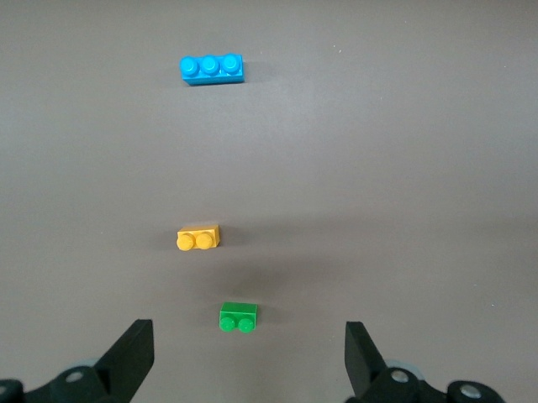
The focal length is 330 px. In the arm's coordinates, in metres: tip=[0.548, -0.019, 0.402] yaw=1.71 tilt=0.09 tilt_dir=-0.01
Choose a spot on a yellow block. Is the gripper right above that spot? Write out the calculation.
Yellow block: pixel (204, 237)
Where the gripper would land: (268, 198)
Gap right in the picture ≈ -0.105 m
Gap up in the picture ≈ -0.054 m
Picture right, in the arm's axes = (cos(yaw), sin(yaw)) = (cos(1.71), sin(1.71)) = (-0.139, 0.990)
Picture up, in the arm's axes = (-sin(yaw), cos(yaw)) = (-0.990, -0.139)
Move = gap right · picture right + gap up · picture up = -0.105 · (-0.139, 0.990) + (-0.054) · (-0.990, -0.139) = (0.068, -0.096) m
New position = tip + move = (0.548, -0.019) + (0.068, -0.096) = (0.616, -0.115) m
Length of the move = √(0.068² + (-0.096)²) = 0.118 m
Lined up (within 0.02 m)? 0.118 ≥ 0.02, so no
